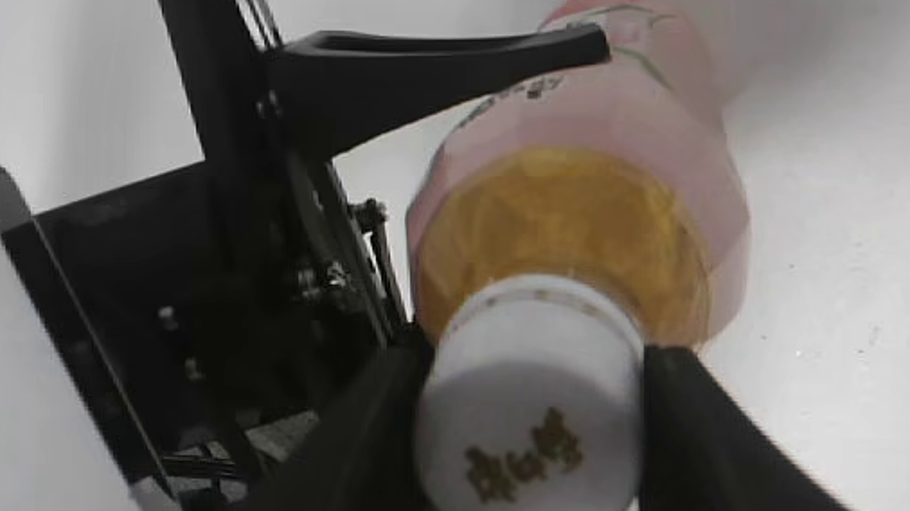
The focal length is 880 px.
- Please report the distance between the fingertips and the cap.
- ~1.2cm
